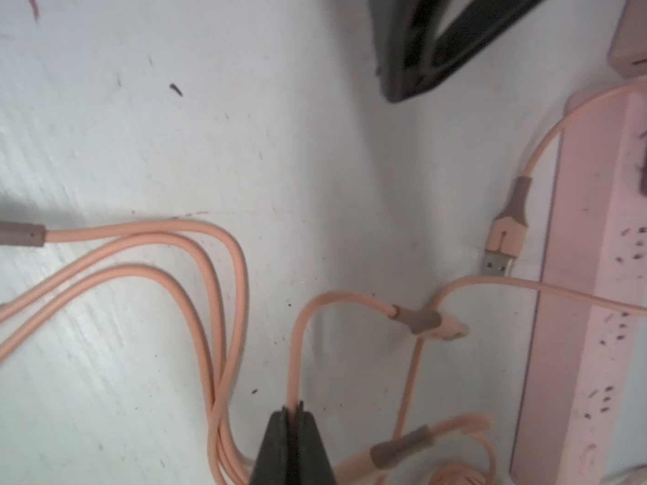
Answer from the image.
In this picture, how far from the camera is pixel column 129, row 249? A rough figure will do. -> 4 inches
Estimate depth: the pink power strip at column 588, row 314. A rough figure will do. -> 7 inches
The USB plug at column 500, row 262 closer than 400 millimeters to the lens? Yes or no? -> yes
